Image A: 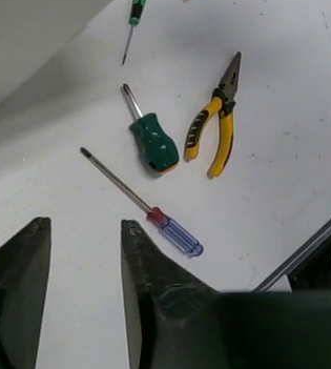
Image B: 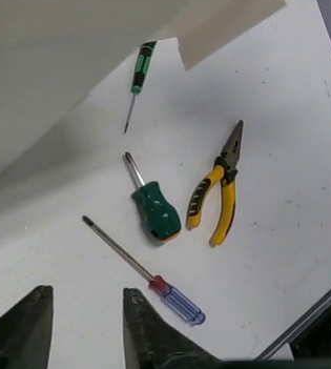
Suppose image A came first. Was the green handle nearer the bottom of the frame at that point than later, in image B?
no

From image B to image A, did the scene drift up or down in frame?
up

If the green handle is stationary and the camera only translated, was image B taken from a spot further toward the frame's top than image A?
yes

